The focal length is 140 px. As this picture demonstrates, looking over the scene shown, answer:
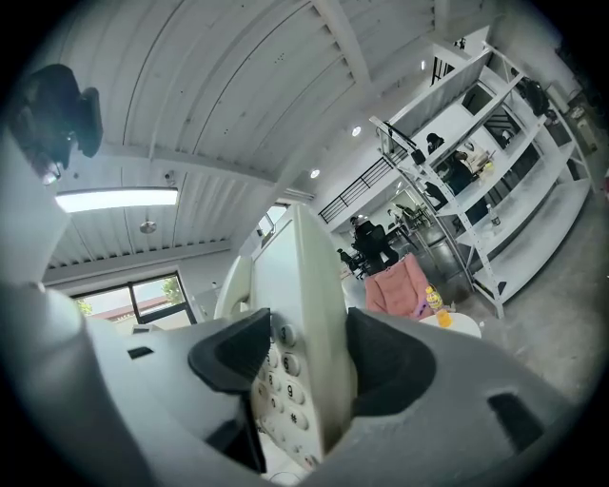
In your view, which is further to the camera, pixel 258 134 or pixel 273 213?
pixel 273 213

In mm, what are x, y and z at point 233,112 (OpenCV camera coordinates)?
(-695, -1212, 1038)

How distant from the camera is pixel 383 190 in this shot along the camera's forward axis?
6210 mm

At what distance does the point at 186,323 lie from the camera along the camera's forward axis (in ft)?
5.989

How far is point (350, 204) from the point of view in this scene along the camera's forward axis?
699.8 cm

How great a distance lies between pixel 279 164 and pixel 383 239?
74.97 inches

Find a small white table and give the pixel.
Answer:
[460,325]

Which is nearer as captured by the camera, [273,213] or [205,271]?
[205,271]

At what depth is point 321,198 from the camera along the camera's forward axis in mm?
7613

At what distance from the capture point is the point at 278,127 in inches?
58.01

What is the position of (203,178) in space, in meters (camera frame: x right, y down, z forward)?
(-1.250, -0.729, 1.465)

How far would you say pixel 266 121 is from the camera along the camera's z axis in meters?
1.320

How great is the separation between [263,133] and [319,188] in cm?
633.8

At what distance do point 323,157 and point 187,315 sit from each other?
7.487m

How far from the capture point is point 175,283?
2.027m

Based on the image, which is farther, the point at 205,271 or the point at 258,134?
the point at 205,271

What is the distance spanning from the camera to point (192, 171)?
3.790 feet

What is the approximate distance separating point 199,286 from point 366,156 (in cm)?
790.4
